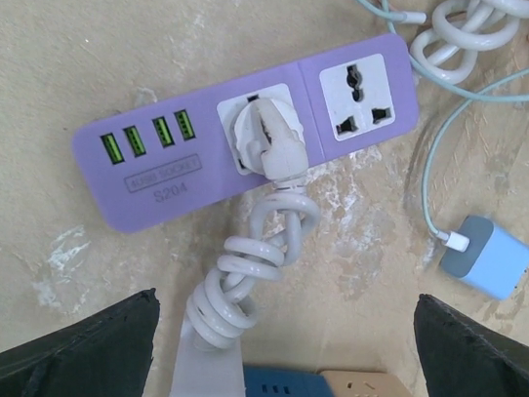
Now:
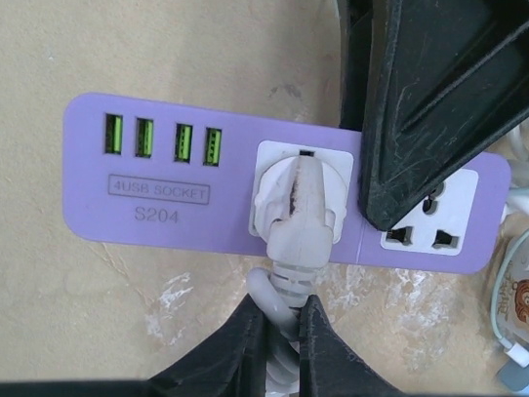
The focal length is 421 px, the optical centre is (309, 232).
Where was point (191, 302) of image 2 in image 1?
[92, 260]
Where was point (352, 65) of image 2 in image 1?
moved
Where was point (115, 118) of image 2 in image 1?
moved
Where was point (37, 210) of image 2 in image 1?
out of view
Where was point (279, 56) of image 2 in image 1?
out of view
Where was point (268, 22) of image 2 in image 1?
out of view
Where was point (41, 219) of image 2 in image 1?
out of view
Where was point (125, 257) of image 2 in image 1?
out of view
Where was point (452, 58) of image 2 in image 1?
out of view
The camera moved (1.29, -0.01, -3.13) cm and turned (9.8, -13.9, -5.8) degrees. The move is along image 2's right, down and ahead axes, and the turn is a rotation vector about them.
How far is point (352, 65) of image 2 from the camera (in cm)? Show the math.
In image 1: it moved, so can't triangulate
Depth by eye ≈ 16.3 cm
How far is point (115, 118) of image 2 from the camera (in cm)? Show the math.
In image 1: it moved, so can't triangulate
Depth by eye ≈ 13.4 cm
